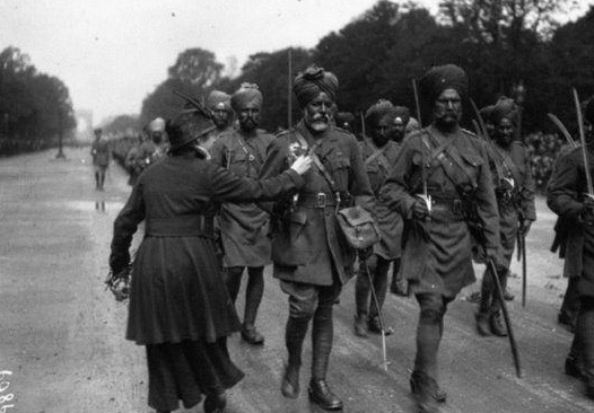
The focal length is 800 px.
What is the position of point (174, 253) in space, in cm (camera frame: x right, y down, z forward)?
(-73, 28, 480)

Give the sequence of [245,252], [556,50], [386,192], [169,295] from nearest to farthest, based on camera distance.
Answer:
[169,295] < [386,192] < [245,252] < [556,50]

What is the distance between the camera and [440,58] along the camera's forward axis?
29527 millimetres

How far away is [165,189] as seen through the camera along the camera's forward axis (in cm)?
480

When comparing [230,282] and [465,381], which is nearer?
[465,381]

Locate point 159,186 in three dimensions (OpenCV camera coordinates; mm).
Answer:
(-813, -117, 4801)

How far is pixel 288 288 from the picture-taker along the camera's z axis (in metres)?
5.45

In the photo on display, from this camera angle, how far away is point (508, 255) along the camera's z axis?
7872 mm

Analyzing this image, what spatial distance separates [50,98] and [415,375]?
6123 cm

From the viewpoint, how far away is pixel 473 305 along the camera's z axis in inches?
345

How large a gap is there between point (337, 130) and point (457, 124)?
2.81 feet

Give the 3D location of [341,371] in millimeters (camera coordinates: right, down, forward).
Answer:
(350, 1298, 6282)

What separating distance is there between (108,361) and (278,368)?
4.44ft

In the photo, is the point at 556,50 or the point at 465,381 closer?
the point at 465,381

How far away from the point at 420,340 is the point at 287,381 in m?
0.96

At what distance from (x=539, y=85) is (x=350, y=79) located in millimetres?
8295

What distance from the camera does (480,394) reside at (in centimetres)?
565

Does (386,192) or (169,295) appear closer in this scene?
(169,295)

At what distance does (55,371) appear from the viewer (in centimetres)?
613

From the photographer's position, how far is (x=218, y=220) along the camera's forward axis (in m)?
7.37

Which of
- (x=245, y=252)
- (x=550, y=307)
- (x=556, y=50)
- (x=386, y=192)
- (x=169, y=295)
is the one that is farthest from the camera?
(x=556, y=50)

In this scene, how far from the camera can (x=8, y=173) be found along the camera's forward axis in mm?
37287

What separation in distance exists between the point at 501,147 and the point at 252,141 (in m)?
2.58
